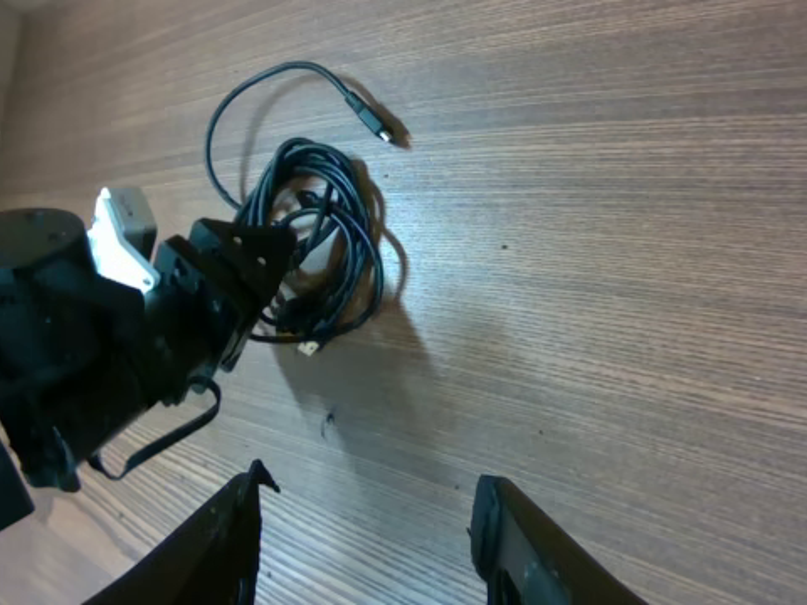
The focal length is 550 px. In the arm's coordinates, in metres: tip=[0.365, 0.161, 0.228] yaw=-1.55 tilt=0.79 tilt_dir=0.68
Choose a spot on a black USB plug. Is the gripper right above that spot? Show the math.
Black USB plug: pixel (370, 118)
Spot straight below the gripper: (608, 428)
Offset right in the image ~ -0.146 m
Offset up in the image ~ 0.216 m
Image right, in the arm's axes = (cos(yaw), sin(yaw)) = (cos(-1.55), sin(-1.55)) = (0.021, -1.000)
Image up, in the arm's axes = (-sin(yaw), cos(yaw)) = (1.000, 0.021)
Move = offset right * image right + offset up * image up = -0.146 * (0.021, -1.000) + 0.216 * (1.000, 0.021) = (0.213, 0.151) m
Target = tip + move = (0.365, 0.161) + (0.213, 0.151) = (0.578, 0.312) m
Distance to move = sqrt(0.213**2 + 0.151**2) = 0.261 m
Lined up (within 0.02 m)? 0.261 >= 0.02, so no
